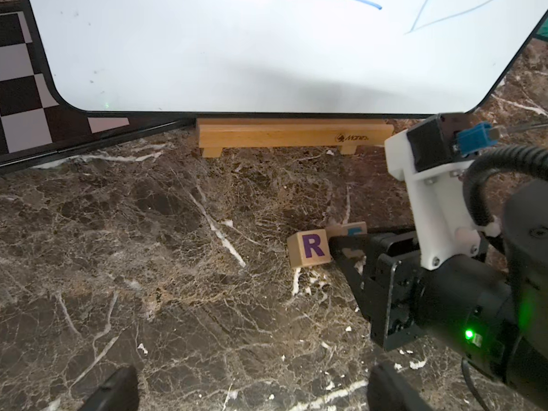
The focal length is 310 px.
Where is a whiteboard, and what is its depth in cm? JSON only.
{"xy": [208, 24], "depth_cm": 22.2}
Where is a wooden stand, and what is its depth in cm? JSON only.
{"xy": [220, 132], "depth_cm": 26.3}
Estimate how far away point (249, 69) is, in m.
0.251
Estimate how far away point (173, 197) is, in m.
0.299
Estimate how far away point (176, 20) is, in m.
0.216
